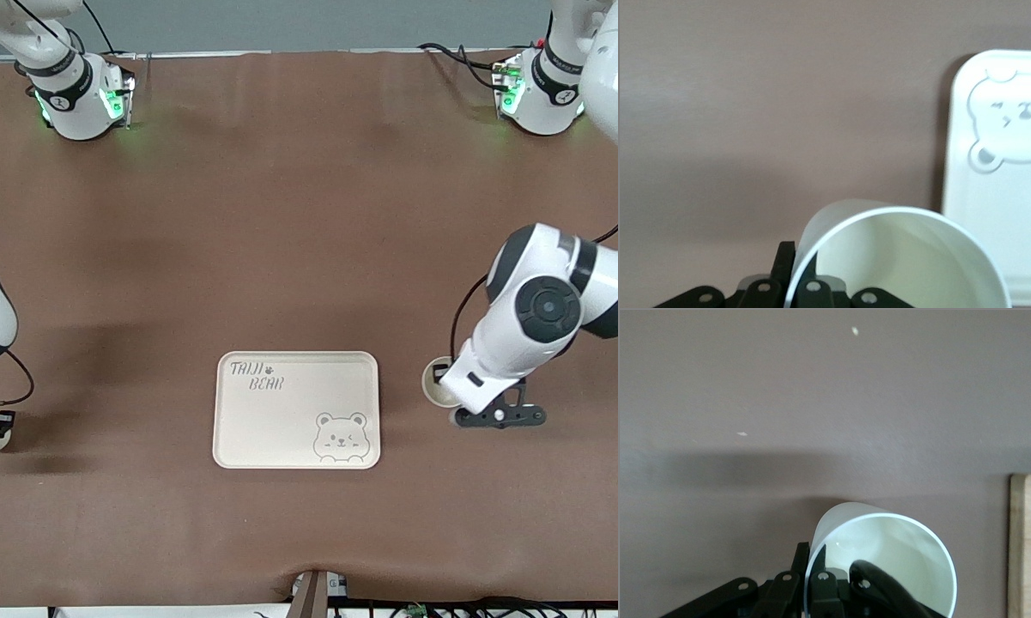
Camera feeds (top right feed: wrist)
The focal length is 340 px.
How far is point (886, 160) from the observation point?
0.959 ft

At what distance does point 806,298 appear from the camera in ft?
0.366

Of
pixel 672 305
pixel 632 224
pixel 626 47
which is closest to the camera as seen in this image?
pixel 672 305

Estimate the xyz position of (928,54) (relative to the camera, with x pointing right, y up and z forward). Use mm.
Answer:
(86, 83, 280)

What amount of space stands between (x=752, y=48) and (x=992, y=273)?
23.0 cm

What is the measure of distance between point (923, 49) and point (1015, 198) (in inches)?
6.10

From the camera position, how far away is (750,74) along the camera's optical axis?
10.89 inches

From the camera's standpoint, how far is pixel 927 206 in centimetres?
30.0

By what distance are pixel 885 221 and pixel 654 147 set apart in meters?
0.205

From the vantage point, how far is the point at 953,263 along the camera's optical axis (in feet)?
0.552

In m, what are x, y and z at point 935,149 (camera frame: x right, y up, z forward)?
(0.096, 0.004, 0.293)

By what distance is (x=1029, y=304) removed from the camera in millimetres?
311

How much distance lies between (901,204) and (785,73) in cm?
15.3

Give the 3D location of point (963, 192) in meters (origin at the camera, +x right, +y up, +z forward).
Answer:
(0.121, -0.033, 0.296)

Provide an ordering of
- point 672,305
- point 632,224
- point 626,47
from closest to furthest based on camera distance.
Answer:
point 672,305 < point 626,47 < point 632,224

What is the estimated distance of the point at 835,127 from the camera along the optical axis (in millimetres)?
286

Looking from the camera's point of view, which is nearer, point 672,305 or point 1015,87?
point 672,305

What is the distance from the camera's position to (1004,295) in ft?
0.472

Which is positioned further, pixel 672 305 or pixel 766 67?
pixel 766 67

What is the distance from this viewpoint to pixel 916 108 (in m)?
0.287

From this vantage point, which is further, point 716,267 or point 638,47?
point 716,267

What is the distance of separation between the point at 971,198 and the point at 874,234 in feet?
0.440

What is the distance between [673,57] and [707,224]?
146 mm
